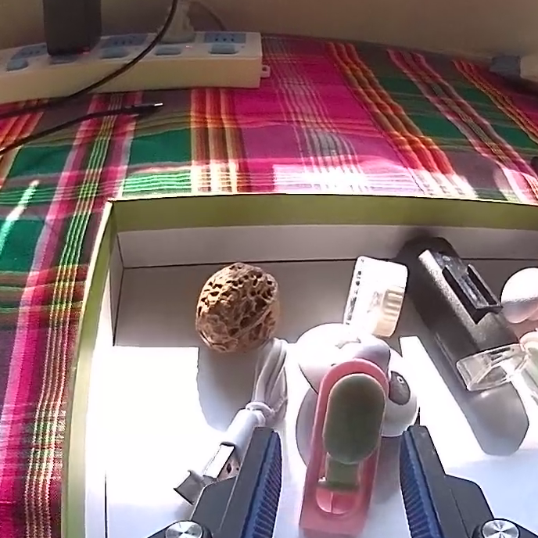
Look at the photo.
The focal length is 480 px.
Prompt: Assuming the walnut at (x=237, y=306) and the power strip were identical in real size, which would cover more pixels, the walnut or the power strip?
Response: the walnut

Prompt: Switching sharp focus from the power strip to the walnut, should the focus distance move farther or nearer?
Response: nearer

